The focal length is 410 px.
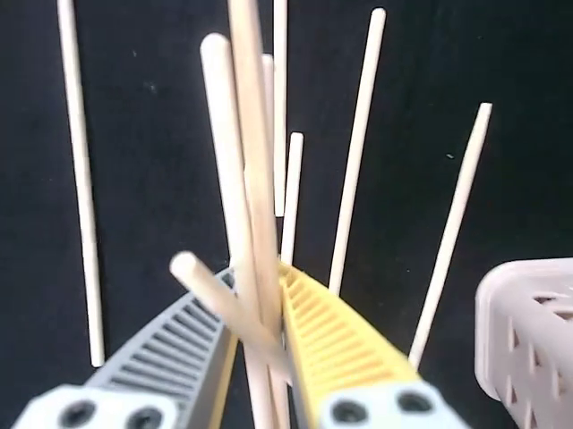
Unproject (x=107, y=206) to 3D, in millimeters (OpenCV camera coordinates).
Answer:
(-82, -2, 198)

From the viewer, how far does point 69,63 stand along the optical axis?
0.601ft

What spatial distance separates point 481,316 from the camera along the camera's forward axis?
195 mm

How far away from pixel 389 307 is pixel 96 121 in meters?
0.165

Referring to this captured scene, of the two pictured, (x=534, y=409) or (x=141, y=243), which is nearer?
(x=534, y=409)

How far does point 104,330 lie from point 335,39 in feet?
0.597

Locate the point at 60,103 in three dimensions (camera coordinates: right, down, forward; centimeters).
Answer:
(-10.0, -4.9, 18.8)

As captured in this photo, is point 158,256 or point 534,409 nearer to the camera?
point 534,409

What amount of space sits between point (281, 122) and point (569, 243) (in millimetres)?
144

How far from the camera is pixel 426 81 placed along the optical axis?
17.6cm

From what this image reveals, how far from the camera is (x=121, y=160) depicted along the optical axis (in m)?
0.192

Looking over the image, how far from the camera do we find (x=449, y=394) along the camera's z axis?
0.677 ft

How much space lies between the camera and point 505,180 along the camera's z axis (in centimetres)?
18.3

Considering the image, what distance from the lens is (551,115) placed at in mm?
176

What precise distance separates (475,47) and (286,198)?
0.103 meters

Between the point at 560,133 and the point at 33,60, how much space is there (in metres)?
0.236

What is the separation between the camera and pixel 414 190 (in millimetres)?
186

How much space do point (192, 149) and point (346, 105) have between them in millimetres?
73

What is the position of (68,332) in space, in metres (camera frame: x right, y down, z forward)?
(-0.110, 0.065, 0.214)

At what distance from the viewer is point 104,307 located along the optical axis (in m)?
0.210
